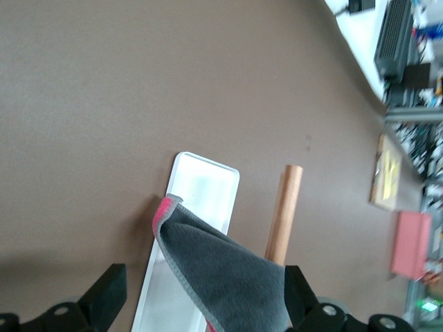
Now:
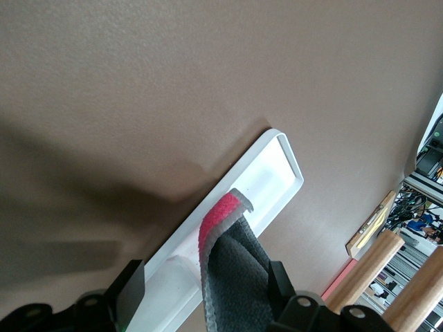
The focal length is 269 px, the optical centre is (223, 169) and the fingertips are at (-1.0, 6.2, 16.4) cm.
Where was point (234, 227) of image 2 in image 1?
[183, 218]
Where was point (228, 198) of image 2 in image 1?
[164, 200]
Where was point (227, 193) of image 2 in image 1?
[164, 199]
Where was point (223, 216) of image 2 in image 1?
[164, 212]
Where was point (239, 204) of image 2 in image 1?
[172, 201]
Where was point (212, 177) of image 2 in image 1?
[156, 197]
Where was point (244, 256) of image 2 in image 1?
[193, 231]
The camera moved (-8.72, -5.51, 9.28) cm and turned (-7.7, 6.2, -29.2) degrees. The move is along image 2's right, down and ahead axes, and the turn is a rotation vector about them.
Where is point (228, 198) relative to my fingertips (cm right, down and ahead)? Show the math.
In image 1: (164, 200)
Lens distortion: small
Corrected for the turn = (164, 200) rotated by (7.7, -6.2, 29.2) degrees = (135, 124)
Shift in x = 135 - 228 = -93 px
Pixels from centre = 135 - 223 = -88 px
Depth = (focal length * move right - pixels from centre * move ahead) / shift = (269 * (-8.72) - (-88) * 9.28) / (-93) = (-2345.68 - (-816.64)) / (-93) = -1529.04 / (-93) = 16.4 cm
Right of the camera = (x - centre x) * depth / focal length = (228 - 223) * 16.4 / 269 = 0.3 cm
Down from the camera = (y - centre y) * depth / focal length = (198 - 169) * 16.4 / 269 = 1.8 cm
Offset = (right, down, depth) - fingertips = (0.3, 1.8, 16.4) - (-1.0, 6.2, 16.4) = (1.3, -4.4, 0.0) cm
Between the fingers? no
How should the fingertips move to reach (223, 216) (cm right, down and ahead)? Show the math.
In image 1: (164, 212)
Lens distortion: small
Corrected for the turn = (164, 212) rotated by (7.7, -6.2, 29.2) degrees = (129, 135)
Shift in x = 129 - 223 = -94 px
Pixels from centre = 129 - 223 = -94 px
Depth = (focal length * move right - pixels from centre * move ahead) / shift = (269 * (-8.72) - (-94) * 9.28) / (-94) = (-2345.68 - (-872.32)) / (-94) = -1473.36 / (-94) = 15.7 cm
Right of the camera = (x - centre x) * depth / focal length = (223 - 223) * 15.7 / 269 = 0.0 cm
Down from the camera = (y - centre y) * depth / focal length = (216 - 169) * 15.7 / 269 = 2.7 cm
Offset = (right, down, depth) - fingertips = (0.0, 2.7, 15.7) - (-1.0, 6.2, 16.4) = (1.0, -3.5, -0.7) cm
Between the fingers? no
